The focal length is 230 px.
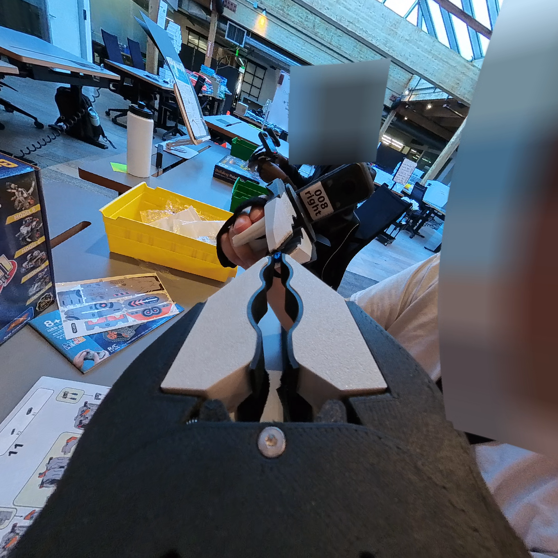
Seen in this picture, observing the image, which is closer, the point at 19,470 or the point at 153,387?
the point at 153,387

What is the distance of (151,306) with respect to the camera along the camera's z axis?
45.2 centimetres

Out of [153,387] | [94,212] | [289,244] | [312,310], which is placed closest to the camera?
[153,387]

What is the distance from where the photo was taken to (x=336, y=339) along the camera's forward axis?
7.9 centimetres

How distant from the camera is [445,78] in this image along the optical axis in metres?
4.74

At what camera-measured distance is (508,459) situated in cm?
23.2

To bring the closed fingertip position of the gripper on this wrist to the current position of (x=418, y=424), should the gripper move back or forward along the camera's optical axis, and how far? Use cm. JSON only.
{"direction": "back", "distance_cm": 9.6}

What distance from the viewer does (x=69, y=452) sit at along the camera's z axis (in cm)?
26.2

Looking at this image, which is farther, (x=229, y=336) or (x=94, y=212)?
(x=94, y=212)

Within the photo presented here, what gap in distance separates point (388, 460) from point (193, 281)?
0.55 meters

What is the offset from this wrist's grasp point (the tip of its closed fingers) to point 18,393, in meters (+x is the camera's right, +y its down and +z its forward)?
(-0.318, 0.154, 0.133)

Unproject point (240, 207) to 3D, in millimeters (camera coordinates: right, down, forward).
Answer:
(-39, -72, 234)

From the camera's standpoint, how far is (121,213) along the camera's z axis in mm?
539

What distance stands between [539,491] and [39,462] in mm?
489

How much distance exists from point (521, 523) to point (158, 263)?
25.88 inches

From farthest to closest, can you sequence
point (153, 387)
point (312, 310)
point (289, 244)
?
1. point (289, 244)
2. point (312, 310)
3. point (153, 387)

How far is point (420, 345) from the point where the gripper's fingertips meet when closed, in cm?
30.2

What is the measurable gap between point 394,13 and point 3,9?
6341 mm

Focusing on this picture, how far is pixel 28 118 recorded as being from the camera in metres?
2.56

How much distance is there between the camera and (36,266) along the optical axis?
0.32m

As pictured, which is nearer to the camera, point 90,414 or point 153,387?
point 153,387

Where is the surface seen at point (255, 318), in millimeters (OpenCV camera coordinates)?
(-10, 17, 98)

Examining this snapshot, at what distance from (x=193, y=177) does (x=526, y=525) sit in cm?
123.1

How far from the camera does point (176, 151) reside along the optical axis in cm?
121.9

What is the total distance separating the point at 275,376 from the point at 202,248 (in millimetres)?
309

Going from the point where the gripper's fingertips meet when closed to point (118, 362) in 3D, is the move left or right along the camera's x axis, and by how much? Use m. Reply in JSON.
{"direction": "left", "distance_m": 0.243}

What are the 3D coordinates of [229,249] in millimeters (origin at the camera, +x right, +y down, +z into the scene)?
(-56, -33, 264)
